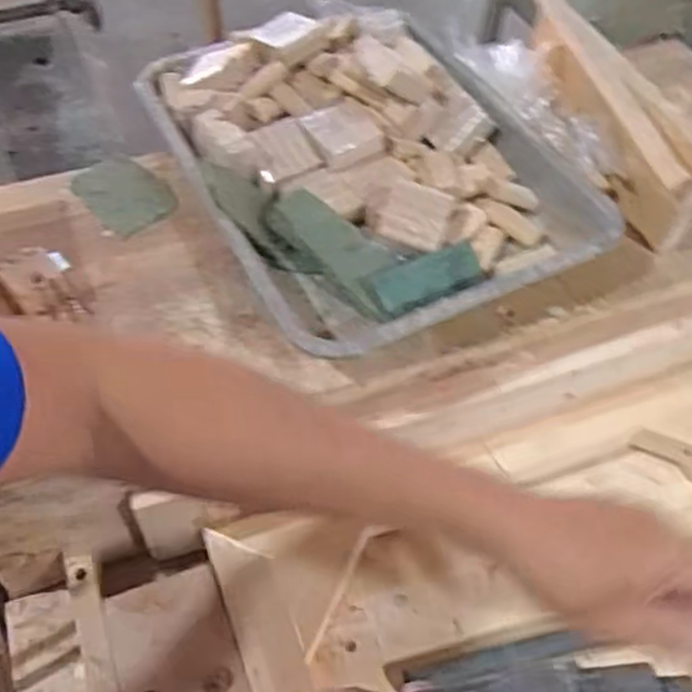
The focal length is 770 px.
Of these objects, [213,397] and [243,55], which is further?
[243,55]

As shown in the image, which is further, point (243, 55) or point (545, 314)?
point (243, 55)

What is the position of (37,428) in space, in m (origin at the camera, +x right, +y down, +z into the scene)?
(-0.151, 0.041, 0.378)

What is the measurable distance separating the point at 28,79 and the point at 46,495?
120.6 cm

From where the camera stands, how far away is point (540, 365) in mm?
645

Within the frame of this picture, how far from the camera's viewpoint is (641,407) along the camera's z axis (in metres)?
0.704

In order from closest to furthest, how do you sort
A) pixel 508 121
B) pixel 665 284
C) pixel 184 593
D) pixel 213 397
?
pixel 213 397
pixel 184 593
pixel 665 284
pixel 508 121

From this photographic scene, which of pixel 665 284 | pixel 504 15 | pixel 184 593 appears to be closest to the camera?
pixel 184 593

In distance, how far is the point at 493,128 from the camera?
711mm

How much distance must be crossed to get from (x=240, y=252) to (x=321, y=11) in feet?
1.145

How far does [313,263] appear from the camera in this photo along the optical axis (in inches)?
25.07

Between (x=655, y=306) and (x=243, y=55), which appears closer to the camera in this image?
(x=655, y=306)

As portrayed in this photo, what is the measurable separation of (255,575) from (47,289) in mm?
279

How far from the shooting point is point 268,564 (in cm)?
60.4

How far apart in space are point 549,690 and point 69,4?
1.708 m

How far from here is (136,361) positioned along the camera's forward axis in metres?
0.390

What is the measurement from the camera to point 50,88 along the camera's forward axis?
139.4 cm

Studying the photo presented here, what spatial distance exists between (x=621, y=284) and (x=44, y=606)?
21.60 inches

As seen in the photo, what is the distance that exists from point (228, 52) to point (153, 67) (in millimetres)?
78

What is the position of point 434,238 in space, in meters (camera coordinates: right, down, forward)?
(0.073, -0.088, 0.633)

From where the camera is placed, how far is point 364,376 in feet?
1.918

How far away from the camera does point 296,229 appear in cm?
63.0

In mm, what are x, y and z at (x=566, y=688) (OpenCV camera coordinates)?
(88, 136, 306)
